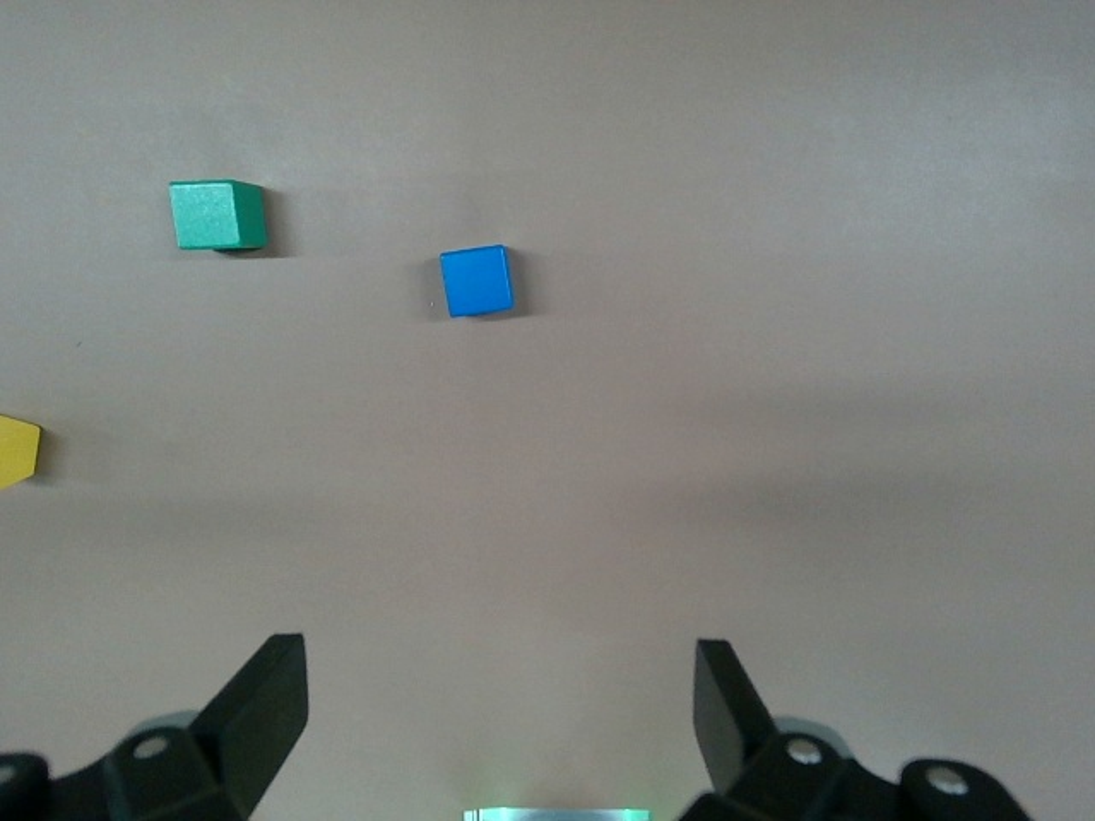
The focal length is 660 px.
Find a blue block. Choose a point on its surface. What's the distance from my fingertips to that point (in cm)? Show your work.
Where the fingertips would meet: at (508, 654), depth: about 16.4 cm
Blue block: at (473, 272), depth: about 50.4 cm
Ahead = object depth - fingertip depth = 50.4 - 16.4 = 34.0 cm
Right of the fingertips: about -4.9 cm
Down from the fingertips: about -16.7 cm
Total distance = sqrt(ahead^2 + right^2 + down^2) = sqrt(34.0^2 + (-4.9)^2 + (-16.7)^2) = 38.2 cm
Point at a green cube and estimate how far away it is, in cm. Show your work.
Position in the image: (218, 214)
Edge pixels: (218, 180), (218, 248)
Apparent size = 248 - 180 = 68 px
Real size: about 5.0 cm
Depth = focal length * real size / apparent size = 660 * 5.0 / 68 = 48.5 cm
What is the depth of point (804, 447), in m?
0.587
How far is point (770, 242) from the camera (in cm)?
54.8
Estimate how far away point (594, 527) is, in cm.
60.3
